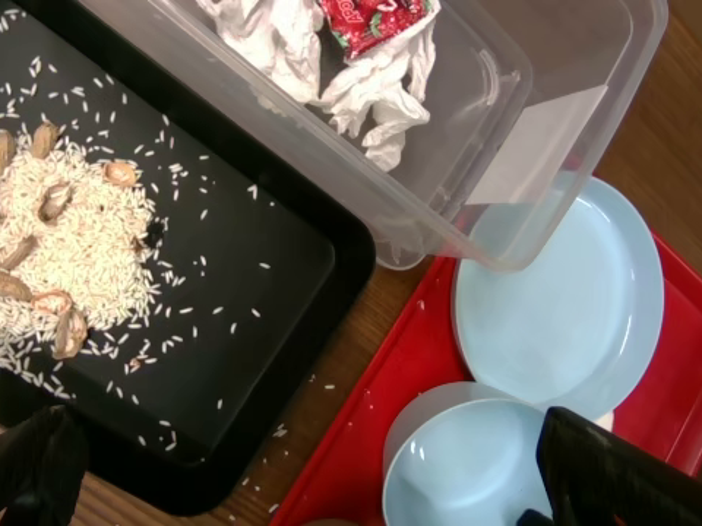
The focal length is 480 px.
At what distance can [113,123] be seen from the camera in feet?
0.850

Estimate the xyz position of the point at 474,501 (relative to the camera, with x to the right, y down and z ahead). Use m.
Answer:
(0.087, 0.169, 0.341)

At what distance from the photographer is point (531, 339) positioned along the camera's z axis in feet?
1.184

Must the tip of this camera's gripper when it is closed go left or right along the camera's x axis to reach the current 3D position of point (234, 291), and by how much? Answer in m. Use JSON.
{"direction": "left", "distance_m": 0.062}

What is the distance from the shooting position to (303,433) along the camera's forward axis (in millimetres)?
303

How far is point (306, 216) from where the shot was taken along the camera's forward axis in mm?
299

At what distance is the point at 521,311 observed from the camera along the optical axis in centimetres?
35.8

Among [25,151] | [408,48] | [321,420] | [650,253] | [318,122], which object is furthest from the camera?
[650,253]

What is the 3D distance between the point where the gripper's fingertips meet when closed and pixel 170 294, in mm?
201

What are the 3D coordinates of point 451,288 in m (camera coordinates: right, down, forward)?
(0.069, 0.018, 0.336)

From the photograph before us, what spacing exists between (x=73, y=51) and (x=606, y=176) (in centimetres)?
38.6

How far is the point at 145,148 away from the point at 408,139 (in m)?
0.169

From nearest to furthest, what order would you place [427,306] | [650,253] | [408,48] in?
[408,48] → [427,306] → [650,253]

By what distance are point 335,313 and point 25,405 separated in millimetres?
173

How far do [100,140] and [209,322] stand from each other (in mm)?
121

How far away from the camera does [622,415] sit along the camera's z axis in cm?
39.5

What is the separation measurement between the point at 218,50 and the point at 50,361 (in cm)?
19.0

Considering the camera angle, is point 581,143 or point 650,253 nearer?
point 581,143

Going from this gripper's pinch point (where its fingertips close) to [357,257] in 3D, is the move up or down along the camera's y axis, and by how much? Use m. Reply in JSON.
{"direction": "up", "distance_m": 0.037}

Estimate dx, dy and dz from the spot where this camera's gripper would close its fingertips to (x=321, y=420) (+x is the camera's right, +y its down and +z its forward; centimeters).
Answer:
(-1.1, 6.8, 21.3)

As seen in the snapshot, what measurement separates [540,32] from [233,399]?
30.8cm

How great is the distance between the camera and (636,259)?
0.381 metres

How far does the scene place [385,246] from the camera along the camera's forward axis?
316 millimetres

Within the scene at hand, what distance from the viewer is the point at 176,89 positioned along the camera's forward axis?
0.243 meters

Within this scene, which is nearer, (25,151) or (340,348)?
(25,151)

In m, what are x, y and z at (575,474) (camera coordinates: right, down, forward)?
(0.039, 0.037, 0.086)
